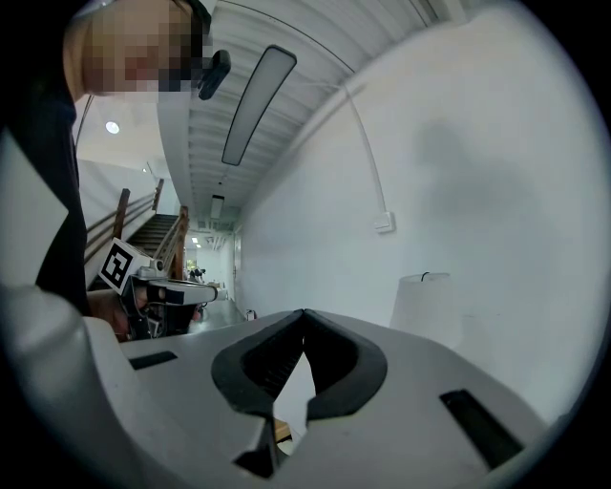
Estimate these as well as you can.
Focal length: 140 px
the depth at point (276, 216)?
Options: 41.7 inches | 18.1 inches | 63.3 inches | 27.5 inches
63.3 inches
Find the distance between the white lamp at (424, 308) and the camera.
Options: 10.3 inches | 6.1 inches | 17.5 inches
10.3 inches
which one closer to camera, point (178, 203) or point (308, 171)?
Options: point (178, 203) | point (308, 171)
point (308, 171)
